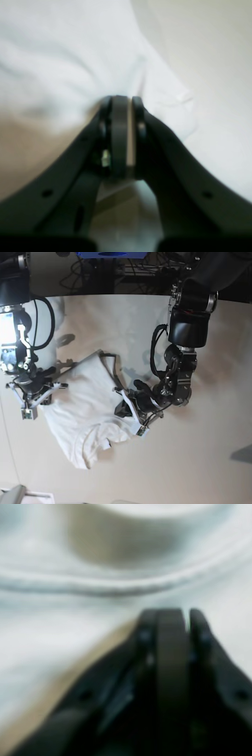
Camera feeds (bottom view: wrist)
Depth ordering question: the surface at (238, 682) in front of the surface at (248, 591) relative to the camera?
yes

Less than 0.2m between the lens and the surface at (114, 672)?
yes

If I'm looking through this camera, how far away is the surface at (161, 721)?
0.096m

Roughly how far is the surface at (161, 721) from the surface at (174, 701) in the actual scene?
0.006m

